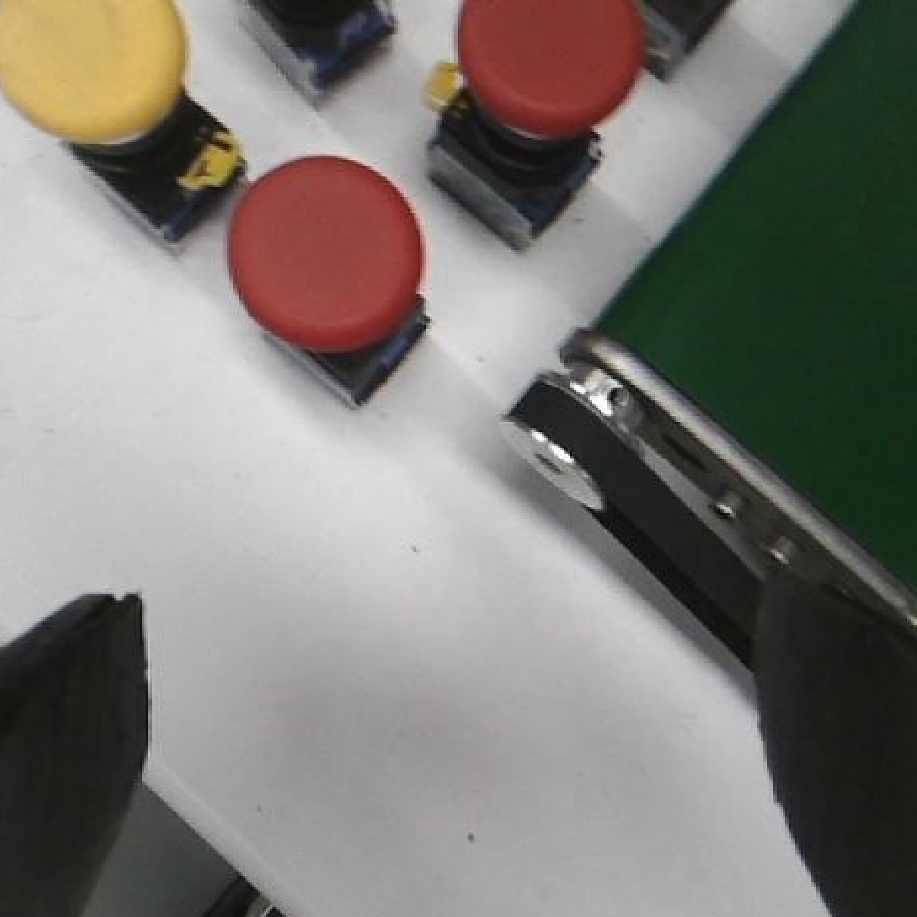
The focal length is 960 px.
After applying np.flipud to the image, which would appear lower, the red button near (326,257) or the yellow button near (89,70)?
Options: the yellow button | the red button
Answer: the yellow button
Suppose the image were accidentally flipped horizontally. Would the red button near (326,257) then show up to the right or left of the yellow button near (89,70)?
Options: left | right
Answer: left
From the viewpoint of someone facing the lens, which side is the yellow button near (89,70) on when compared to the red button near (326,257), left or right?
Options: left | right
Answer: right
